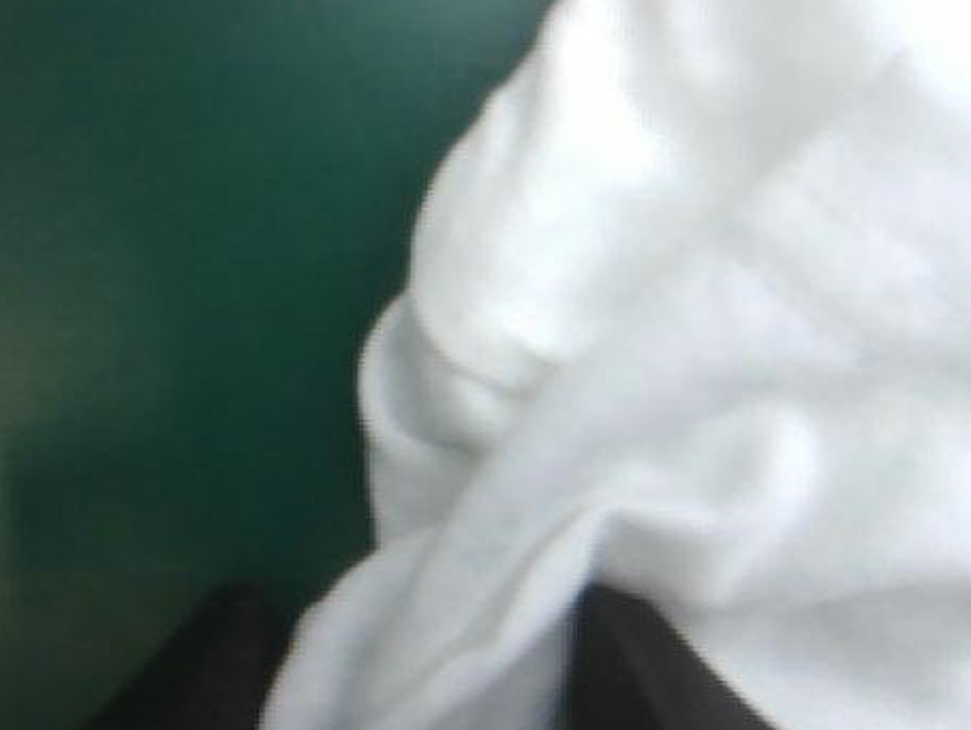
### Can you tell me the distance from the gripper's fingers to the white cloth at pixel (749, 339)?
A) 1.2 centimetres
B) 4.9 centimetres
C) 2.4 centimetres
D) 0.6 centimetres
B

